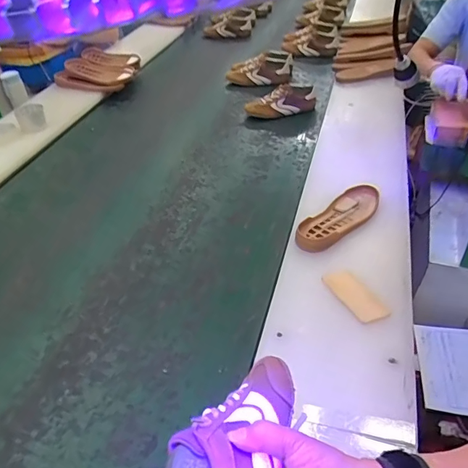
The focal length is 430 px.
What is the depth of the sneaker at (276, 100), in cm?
147.1
